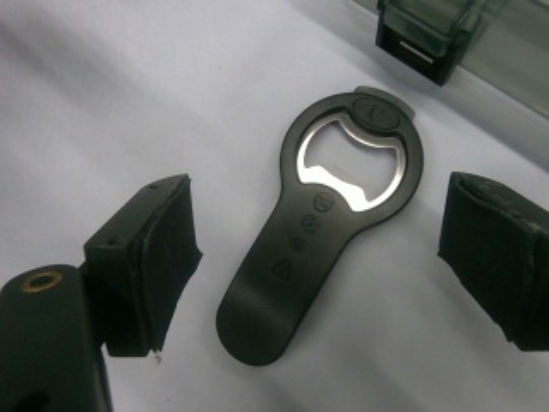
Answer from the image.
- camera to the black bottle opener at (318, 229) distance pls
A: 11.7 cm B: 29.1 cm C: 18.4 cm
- A: 11.7 cm
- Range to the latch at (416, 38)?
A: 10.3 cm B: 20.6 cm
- A: 10.3 cm
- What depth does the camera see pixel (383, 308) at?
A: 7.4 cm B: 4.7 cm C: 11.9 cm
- C: 11.9 cm
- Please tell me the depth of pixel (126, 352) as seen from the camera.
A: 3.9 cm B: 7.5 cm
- B: 7.5 cm
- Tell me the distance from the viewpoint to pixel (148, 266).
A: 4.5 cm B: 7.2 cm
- B: 7.2 cm
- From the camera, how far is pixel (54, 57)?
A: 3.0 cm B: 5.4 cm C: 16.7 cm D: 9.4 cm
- C: 16.7 cm
